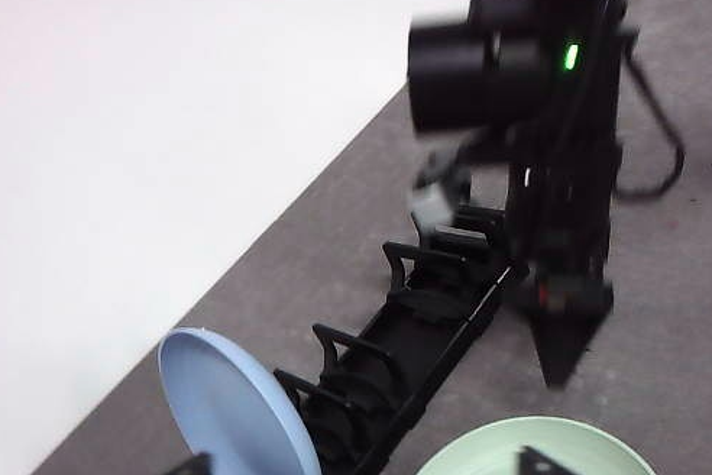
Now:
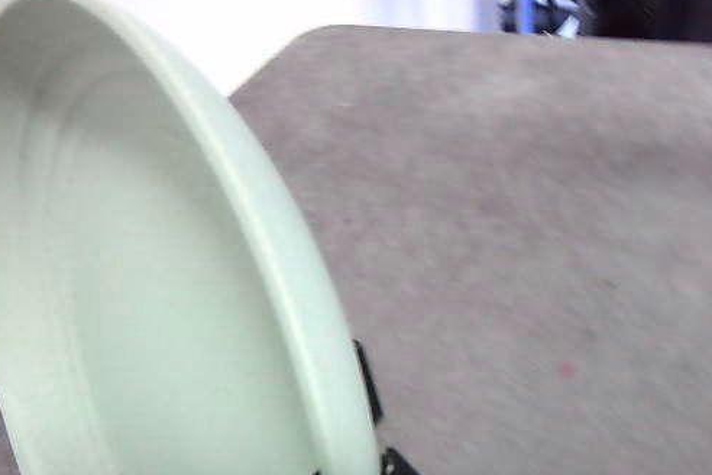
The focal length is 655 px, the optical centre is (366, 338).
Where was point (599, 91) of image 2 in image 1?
out of view
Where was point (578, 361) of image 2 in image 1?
[685, 222]
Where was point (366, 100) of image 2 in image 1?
hidden
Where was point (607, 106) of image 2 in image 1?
out of view
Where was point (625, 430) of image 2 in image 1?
out of view
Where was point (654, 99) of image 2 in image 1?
out of view
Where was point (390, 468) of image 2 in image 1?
on the gripper
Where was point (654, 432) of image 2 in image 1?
out of view
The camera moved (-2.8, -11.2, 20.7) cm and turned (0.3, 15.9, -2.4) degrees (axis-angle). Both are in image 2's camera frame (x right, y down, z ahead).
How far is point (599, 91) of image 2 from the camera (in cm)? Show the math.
Match in image 1: out of view, so can't triangulate
Estimated depth ≈ 68.4 cm
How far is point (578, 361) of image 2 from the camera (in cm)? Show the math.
Match in image 1: (685, 222)
Lens distortion: small
Without the rotation = (685, 222) rotated by (-0.3, -15.9, 2.4) degrees = (486, 244)
Shift in y = 244 − 361 = -117 px
Pixels from centre = 244 − 338 = -94 px
Depth = (focal length × move down − pixels from centre × move ahead) ÷ shift = (655 × (-11.2) − (-94) × 20.7) ÷ (-117) = (-7336 − (-1945.8)) ÷ (-117) = -5390.2 ÷ (-117) = 46.1 cm
